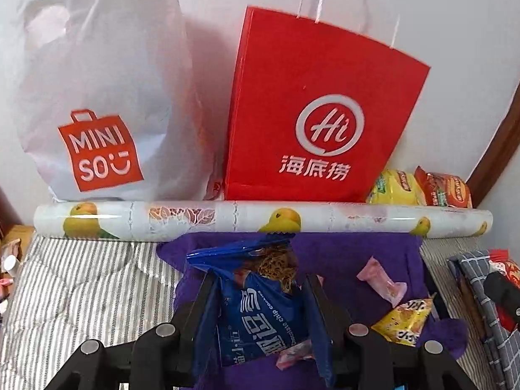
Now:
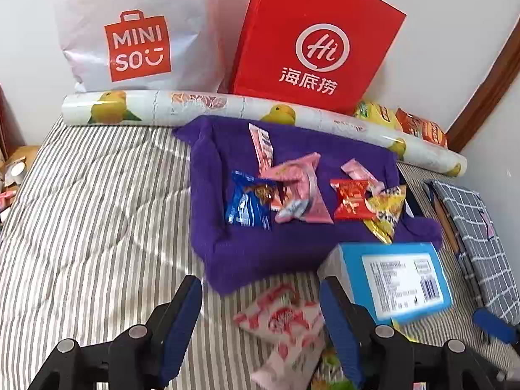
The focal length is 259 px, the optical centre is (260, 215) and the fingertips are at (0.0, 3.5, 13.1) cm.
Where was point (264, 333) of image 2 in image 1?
out of view
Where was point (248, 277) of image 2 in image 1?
out of view
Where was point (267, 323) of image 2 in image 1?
out of view
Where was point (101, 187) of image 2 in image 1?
[85, 325]
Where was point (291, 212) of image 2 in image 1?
[294, 355]
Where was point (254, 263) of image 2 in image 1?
out of view
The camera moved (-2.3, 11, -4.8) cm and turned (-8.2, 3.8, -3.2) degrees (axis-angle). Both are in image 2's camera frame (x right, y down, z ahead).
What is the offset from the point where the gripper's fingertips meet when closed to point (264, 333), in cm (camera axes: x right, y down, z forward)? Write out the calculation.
In image 1: out of view, so can't triangulate
Depth ≈ 20.0 cm
Right of the camera ≈ 0.3 cm
Down from the camera ≈ 9.9 cm
From the fingertips = (right, down, depth) − fingertips = (0.3, 9.9, 20.0) − (0.0, 3.5, 13.1) = (0.3, 6.4, 6.9) cm
If I closed now, would that point be between the fingertips? no
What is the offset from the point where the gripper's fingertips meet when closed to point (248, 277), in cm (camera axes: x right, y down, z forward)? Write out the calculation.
In image 1: out of view, so can't triangulate
Depth ≈ 24.2 cm
Right of the camera = (x − centre x) × depth / focal length = (248 − 260) × 24.2 / 259 = -1.1 cm
Down from the camera = (y − centre y) × depth / focal length = (277 − 215) × 24.2 / 259 = 5.8 cm
From the fingertips = (right, down, depth) − fingertips = (-1.1, 5.8, 24.2) − (0.0, 3.5, 13.1) = (-1.1, 2.3, 11.1) cm
If I closed now, would that point be between the fingertips? no
